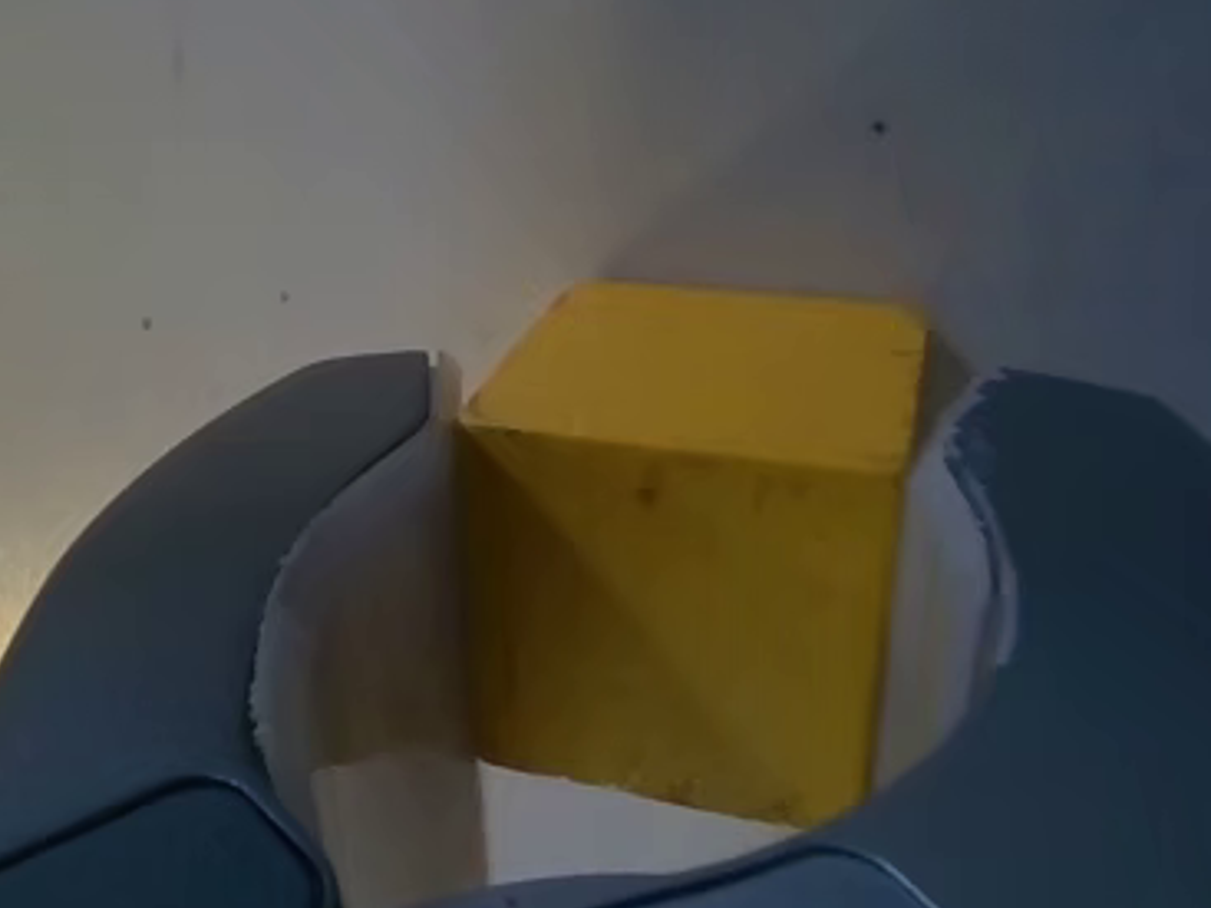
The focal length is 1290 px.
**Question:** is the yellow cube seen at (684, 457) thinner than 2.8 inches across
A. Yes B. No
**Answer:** A

